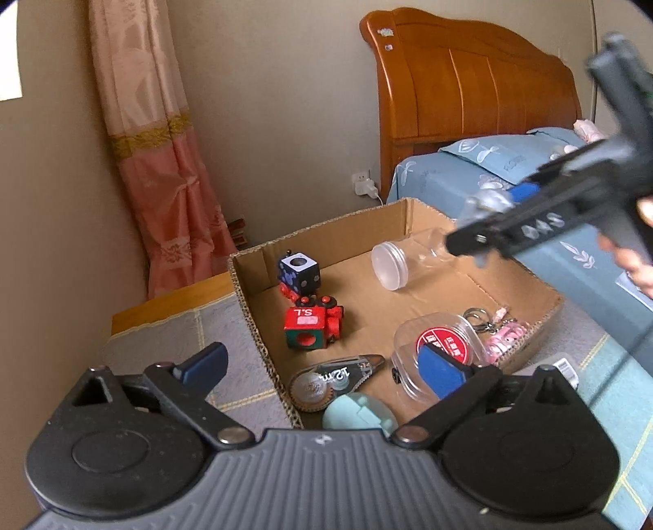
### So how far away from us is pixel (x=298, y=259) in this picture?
315 millimeters

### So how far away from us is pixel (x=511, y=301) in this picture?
276 millimeters

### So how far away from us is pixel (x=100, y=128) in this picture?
541 millimeters

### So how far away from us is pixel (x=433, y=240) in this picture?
359 millimeters

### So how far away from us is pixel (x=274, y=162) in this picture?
1094 millimeters

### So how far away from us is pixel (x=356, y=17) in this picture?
858 millimeters

